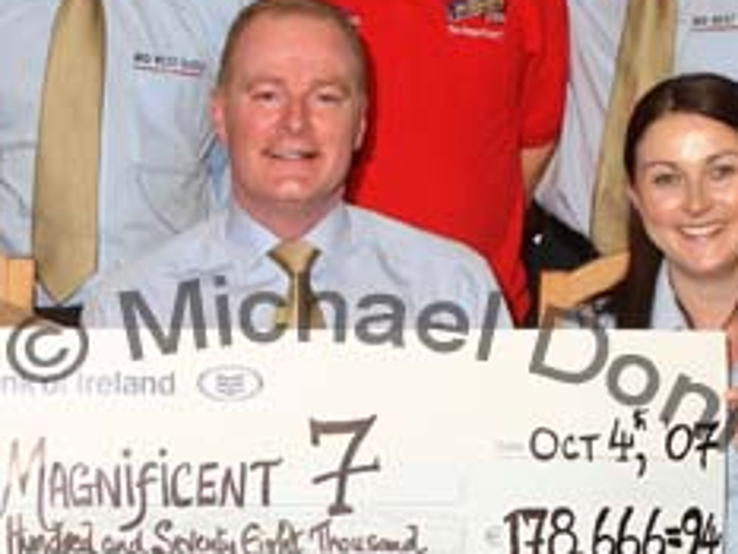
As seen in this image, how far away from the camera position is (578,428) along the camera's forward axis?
8.25 feet

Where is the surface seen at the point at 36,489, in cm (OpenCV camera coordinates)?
(-42, 27, 246)

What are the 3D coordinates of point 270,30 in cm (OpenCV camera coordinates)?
(-14, -36, 276)

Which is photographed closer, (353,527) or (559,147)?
(353,527)

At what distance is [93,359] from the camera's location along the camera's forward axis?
2.47 meters

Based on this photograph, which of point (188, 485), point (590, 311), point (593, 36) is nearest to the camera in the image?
point (188, 485)

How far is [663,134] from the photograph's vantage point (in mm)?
2648

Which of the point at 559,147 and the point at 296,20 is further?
the point at 559,147

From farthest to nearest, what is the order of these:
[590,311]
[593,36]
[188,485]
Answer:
[593,36], [590,311], [188,485]

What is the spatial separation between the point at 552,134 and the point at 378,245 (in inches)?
38.3

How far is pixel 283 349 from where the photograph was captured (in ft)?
8.17

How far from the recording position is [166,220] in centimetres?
339

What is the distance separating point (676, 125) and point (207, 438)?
77cm

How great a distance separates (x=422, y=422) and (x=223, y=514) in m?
0.28

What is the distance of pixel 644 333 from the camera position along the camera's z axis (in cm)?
250

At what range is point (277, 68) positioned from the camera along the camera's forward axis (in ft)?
9.00

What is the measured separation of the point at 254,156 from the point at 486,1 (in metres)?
0.96

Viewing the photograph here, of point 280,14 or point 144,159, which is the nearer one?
point 280,14

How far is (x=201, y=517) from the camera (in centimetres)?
249

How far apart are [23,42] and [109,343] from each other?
3.37 ft

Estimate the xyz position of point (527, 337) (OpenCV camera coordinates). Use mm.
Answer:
(205, 78, 2510)

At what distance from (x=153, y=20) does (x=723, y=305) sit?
120 cm

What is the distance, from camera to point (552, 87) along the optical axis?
371cm
